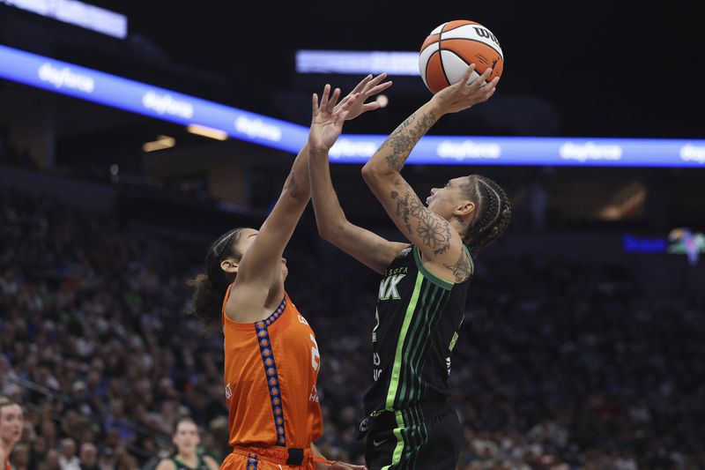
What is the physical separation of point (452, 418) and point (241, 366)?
35.2 inches

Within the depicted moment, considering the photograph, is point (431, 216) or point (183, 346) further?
point (183, 346)

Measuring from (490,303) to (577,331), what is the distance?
93.3 inches

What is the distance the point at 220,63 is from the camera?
24.6 meters

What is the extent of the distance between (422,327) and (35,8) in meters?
18.7

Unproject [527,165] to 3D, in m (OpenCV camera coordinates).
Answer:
(4.86, -1.93, 25.75)

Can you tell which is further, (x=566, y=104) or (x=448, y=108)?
(x=566, y=104)

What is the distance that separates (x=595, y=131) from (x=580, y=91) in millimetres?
3846

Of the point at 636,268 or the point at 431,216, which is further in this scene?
the point at 636,268

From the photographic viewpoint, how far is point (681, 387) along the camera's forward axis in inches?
861

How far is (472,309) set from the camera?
24453 millimetres

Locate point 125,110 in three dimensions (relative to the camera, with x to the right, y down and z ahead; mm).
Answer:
(-5012, -2744, 20484)

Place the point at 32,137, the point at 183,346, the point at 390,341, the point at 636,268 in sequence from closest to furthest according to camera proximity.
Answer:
the point at 390,341, the point at 183,346, the point at 32,137, the point at 636,268

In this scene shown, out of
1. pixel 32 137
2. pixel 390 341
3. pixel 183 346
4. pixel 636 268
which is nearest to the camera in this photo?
pixel 390 341

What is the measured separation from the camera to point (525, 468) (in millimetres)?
15188

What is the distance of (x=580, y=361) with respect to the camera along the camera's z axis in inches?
890

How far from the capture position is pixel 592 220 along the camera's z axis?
97.7 ft

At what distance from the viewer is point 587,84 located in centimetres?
2972

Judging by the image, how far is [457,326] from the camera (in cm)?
367

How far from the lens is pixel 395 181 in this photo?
357 cm

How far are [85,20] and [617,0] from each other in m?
14.6

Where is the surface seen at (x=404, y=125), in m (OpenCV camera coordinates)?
(0.21, -0.43, 3.63)

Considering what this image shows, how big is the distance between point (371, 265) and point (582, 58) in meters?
27.6
